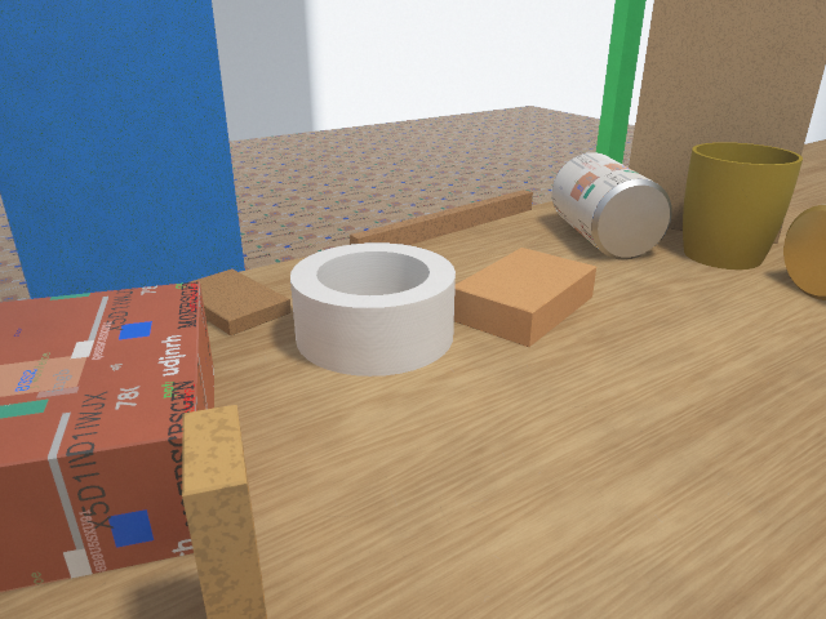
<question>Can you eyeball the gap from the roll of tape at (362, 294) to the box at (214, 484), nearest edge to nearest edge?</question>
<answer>approx. 0.16 meters</answer>
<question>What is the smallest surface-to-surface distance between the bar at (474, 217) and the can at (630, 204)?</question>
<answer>approx. 0.05 meters</answer>
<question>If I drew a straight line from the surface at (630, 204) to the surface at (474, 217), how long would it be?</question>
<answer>approx. 0.16 meters</answer>
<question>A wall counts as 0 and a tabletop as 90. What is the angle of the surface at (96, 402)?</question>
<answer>approx. 90 degrees</answer>
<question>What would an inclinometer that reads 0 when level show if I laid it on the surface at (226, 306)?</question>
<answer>approx. 0 degrees</answer>
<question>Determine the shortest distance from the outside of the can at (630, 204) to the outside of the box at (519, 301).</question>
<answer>approx. 0.07 meters</answer>
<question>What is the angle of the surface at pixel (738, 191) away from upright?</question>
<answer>approx. 1 degree</answer>
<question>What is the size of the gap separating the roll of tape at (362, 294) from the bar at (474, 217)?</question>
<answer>approx. 0.09 meters</answer>
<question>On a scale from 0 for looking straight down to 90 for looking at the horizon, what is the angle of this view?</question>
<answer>approx. 64 degrees</answer>
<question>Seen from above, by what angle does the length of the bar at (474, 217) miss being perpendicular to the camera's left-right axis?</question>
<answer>approx. 50 degrees</answer>
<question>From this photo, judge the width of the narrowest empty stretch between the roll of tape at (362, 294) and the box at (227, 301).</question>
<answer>approx. 0.02 meters</answer>
